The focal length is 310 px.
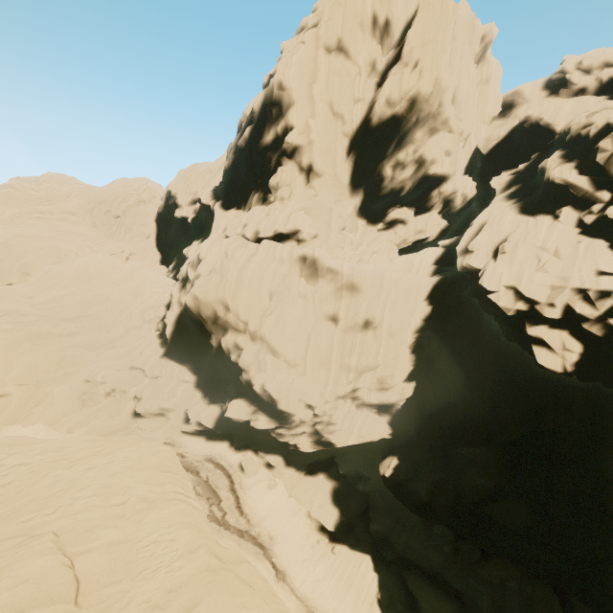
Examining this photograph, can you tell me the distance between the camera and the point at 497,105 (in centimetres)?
3712

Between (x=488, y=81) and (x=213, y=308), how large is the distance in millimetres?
39935

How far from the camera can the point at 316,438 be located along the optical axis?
23.5 meters

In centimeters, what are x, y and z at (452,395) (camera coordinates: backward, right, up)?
(-1930, 920, -558)

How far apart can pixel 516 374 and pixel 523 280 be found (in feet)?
18.0

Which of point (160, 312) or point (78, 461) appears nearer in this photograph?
point (78, 461)

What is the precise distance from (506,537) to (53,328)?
37.8 m

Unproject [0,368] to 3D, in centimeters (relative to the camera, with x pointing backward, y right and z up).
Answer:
(-2494, -2490, -503)

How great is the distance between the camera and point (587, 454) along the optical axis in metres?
14.1

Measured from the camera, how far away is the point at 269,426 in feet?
75.5

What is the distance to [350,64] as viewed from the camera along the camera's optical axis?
24.1 m

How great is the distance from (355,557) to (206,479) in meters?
11.8

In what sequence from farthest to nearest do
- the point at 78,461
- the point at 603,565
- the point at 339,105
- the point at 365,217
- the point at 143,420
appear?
1. the point at 365,217
2. the point at 143,420
3. the point at 339,105
4. the point at 603,565
5. the point at 78,461

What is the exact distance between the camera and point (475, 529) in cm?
1797

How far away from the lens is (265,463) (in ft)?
83.8

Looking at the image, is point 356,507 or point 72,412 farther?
point 72,412

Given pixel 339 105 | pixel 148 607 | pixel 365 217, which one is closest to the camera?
pixel 148 607

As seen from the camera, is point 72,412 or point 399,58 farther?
point 72,412

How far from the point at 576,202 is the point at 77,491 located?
2996cm

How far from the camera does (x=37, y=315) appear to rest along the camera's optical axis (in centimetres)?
2814

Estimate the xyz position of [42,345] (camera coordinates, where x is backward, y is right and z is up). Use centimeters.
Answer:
(-2664, -2294, -337)

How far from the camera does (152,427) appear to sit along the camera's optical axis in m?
26.5

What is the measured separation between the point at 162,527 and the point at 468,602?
61.2 ft
